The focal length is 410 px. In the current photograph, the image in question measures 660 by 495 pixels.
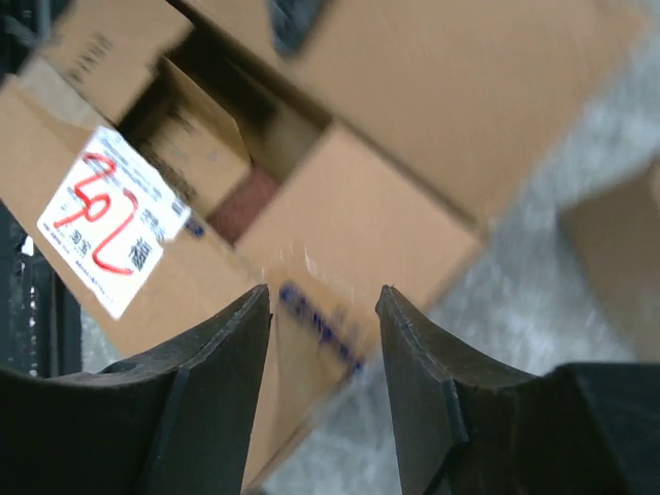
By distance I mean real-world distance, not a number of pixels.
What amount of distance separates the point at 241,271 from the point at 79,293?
8.3 cm

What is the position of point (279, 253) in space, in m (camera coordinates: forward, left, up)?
(0.169, 0.024, -0.003)

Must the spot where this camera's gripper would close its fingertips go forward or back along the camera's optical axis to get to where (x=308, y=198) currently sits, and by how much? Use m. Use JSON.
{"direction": "forward", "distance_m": 0.023}

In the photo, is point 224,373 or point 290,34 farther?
point 290,34

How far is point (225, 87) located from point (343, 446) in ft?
0.78

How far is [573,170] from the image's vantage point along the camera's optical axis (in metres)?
0.28

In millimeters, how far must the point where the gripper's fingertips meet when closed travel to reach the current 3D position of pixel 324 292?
18

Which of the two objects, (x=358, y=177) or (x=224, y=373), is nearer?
(x=224, y=373)

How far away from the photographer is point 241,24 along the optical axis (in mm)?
191

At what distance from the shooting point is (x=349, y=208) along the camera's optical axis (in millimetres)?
171

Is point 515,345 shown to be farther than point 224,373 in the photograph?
Yes

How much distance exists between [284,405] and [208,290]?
5.7cm

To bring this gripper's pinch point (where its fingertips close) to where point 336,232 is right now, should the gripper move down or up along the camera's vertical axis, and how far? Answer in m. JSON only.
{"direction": "up", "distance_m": 0.024}

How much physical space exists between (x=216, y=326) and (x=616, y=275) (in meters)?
0.23

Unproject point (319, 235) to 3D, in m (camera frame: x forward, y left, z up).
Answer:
(0.169, 0.008, 0.004)

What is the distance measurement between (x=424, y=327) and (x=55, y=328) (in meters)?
0.32

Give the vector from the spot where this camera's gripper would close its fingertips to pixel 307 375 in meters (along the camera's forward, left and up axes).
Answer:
(0.014, 0.007, -0.034)

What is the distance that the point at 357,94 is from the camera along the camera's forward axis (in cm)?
18.1

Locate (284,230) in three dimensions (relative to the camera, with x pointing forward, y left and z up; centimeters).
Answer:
(17.0, 2.3, 0.6)

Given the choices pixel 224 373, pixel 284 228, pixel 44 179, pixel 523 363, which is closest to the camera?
pixel 224 373

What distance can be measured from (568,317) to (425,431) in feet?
0.77

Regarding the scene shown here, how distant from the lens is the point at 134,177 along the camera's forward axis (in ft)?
0.62

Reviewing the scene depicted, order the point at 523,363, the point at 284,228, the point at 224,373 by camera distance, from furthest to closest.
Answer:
the point at 523,363 → the point at 284,228 → the point at 224,373

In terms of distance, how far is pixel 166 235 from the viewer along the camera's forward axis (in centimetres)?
17.7

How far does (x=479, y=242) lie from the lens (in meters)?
0.17

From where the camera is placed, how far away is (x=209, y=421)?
83 millimetres

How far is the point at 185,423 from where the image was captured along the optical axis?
69 millimetres
